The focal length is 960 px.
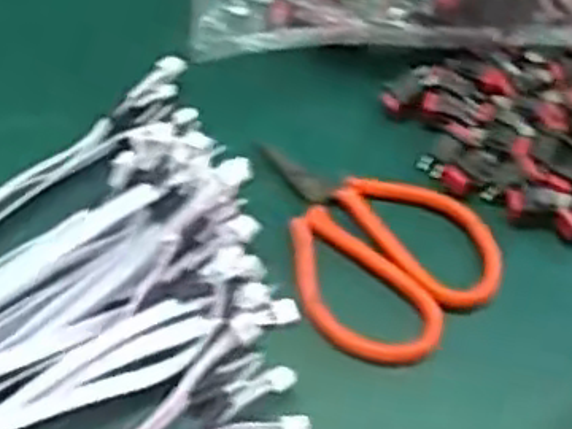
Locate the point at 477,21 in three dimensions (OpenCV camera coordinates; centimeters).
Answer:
(8.7, -8.7, 42.7)

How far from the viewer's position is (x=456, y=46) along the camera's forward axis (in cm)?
43.1

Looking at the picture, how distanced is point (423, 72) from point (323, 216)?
8.4 cm

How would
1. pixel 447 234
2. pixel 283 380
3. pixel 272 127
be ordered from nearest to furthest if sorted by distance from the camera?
pixel 283 380, pixel 447 234, pixel 272 127

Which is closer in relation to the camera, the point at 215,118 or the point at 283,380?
the point at 283,380

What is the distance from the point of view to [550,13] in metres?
0.42

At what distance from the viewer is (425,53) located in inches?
17.22

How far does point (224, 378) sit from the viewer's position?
0.35 m

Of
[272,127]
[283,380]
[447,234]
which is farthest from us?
[272,127]

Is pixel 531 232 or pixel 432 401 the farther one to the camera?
pixel 531 232

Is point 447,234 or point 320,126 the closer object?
point 447,234

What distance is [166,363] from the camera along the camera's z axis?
35.3cm

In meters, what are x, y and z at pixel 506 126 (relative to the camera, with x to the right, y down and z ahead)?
(0.094, -0.038, 0.405)

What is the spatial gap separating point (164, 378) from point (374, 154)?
140 millimetres

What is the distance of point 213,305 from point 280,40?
0.12 m

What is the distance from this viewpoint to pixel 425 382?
357 millimetres

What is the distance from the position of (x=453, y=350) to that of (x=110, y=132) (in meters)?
0.17

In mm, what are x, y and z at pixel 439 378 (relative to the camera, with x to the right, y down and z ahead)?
(57, 60, 358)

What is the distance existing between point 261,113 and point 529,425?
0.578 feet

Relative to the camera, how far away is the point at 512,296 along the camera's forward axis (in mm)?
377

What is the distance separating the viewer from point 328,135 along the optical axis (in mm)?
430

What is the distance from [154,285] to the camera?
36.3 cm

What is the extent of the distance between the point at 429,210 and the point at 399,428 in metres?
0.09
